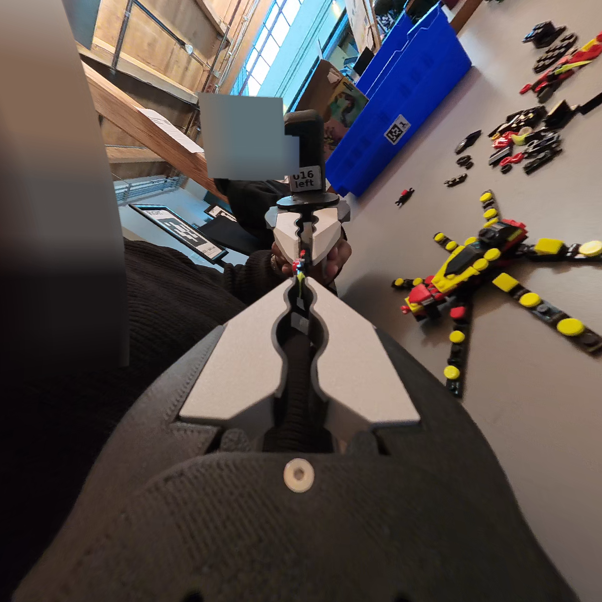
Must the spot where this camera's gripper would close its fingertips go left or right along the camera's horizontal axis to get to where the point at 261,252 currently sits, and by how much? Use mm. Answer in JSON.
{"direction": "left", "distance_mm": 69}

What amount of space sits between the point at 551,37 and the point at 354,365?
416 mm

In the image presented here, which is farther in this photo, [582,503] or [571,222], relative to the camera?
[571,222]

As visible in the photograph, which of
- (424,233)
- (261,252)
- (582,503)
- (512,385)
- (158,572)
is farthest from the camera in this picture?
(261,252)

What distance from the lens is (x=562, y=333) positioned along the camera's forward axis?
11.6cm

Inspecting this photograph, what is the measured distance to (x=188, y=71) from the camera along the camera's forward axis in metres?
4.312

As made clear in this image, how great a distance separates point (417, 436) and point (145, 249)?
36.6cm

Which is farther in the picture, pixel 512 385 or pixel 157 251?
pixel 157 251

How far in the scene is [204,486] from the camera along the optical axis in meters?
0.048

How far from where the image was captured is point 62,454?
0.531 feet

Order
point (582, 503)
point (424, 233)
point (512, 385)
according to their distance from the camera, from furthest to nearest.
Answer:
point (424, 233) > point (512, 385) > point (582, 503)

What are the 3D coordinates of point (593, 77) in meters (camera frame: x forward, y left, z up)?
(0.191, -0.221, 0.168)

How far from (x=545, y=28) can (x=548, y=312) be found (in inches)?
13.59

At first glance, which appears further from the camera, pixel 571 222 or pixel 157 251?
pixel 157 251

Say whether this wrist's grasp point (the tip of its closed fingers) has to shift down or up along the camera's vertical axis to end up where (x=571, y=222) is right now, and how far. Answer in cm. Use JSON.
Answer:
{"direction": "up", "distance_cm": 3.1}

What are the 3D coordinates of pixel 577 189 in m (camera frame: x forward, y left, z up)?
(0.154, -0.169, 0.068)

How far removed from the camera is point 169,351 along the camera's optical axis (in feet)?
0.777

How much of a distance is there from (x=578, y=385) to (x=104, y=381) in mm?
282

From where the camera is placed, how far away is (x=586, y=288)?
0.405 feet

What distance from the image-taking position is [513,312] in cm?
14.7

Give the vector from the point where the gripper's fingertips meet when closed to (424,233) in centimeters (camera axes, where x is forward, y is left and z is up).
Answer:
(11.4, -13.0, 5.7)

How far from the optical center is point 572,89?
7.92 inches

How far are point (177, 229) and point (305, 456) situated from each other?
104.1 cm

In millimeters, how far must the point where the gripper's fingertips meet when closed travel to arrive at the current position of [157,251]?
275

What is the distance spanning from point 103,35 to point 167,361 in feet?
14.435

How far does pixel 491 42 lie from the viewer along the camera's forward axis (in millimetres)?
402

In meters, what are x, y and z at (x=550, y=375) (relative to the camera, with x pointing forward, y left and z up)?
(0.117, -0.115, -0.035)
